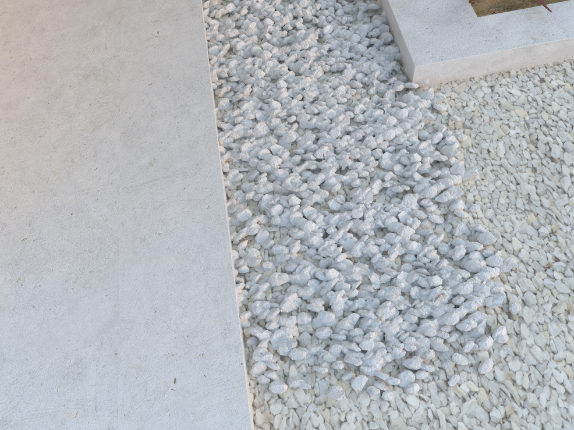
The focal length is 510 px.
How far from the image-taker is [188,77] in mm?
2310

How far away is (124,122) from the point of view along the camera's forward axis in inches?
86.4

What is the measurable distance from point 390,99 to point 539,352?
117 centimetres

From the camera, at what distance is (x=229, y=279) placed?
1.73 meters

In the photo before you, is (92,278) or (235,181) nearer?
(92,278)

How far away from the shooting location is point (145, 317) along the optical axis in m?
1.68

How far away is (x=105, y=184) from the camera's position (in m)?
2.02

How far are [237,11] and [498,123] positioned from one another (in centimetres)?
135

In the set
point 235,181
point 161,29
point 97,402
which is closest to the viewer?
point 97,402

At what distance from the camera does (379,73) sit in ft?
7.36

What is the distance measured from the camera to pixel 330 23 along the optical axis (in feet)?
8.22

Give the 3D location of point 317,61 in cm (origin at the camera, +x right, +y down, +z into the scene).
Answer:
(13, -66, 232)

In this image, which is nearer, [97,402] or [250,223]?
[97,402]

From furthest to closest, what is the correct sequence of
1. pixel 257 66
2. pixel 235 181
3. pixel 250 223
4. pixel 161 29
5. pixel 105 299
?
pixel 161 29, pixel 257 66, pixel 235 181, pixel 250 223, pixel 105 299

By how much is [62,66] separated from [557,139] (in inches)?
84.4

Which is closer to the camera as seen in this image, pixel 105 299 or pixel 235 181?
pixel 105 299

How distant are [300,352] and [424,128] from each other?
105cm

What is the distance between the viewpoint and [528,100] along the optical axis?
212cm

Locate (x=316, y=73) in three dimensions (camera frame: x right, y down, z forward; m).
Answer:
(0.13, -0.61, 2.28)

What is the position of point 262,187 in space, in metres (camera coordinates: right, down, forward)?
(-0.09, -0.10, 1.97)

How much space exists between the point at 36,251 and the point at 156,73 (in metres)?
0.95

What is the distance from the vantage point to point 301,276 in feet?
5.72

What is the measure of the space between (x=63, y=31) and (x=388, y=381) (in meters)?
2.23
